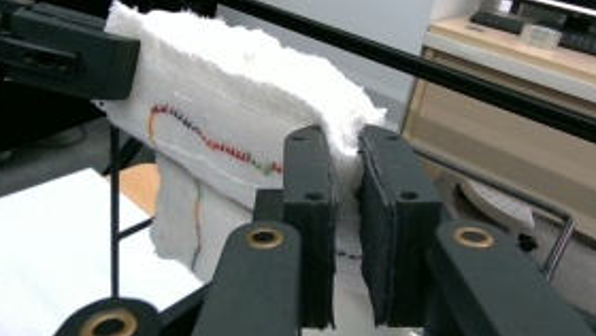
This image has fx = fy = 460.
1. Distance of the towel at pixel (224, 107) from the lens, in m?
roughly 0.127 m
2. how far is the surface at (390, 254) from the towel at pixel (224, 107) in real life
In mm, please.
roughly 72 mm
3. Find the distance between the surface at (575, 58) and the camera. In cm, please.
roughly 121.3 cm
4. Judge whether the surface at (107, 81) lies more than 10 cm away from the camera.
yes
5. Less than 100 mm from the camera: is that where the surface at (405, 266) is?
yes
